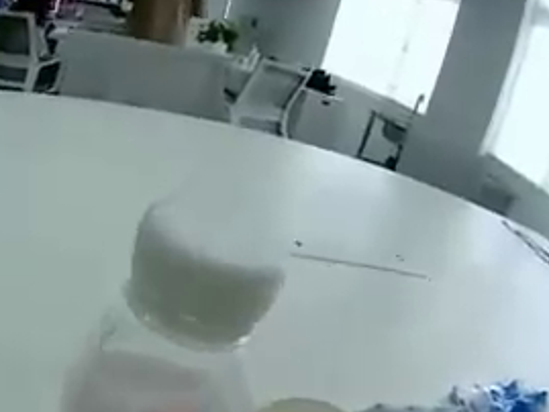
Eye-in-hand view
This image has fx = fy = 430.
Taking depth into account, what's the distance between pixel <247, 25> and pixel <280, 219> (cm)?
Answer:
613.0
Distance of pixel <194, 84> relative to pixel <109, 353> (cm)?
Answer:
111.3
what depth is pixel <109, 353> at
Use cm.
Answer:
8.3
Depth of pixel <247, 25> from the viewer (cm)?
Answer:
608.2
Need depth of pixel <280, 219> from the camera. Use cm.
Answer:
59.4
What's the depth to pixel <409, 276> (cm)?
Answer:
59.8
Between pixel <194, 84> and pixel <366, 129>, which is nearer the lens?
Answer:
pixel <194, 84>
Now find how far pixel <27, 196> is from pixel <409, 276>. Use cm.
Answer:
50.9
